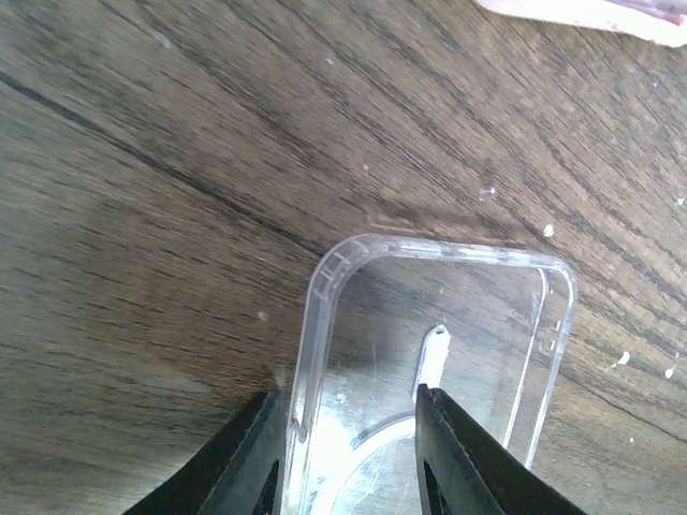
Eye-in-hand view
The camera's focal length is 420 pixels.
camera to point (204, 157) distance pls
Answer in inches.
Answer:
~3.0 inches
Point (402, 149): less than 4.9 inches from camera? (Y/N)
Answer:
Y
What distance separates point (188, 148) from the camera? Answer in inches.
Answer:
~3.0 inches
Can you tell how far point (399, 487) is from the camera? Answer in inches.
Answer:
~4.7 inches
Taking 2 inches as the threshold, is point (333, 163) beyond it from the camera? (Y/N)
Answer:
Y
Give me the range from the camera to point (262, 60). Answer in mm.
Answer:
~77 millimetres
